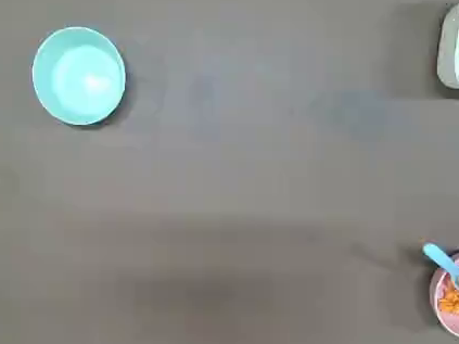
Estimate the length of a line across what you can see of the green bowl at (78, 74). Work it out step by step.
Actual size: about 12.2 cm
Opposite edges: (79, 27), (79, 125)
Apparent size = 125 - 27 = 98 px
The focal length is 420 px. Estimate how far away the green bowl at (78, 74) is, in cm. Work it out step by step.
Depth = focal length * actual size / apparent size = 420 * 12.2 / 98 = 52.3 cm
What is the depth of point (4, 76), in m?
0.575
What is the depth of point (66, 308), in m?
0.650
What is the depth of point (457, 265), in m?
0.568
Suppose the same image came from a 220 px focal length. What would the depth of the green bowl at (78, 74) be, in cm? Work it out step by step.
Depth = focal length * actual size / apparent size = 220 * 12.2 / 98 = 27.4 cm
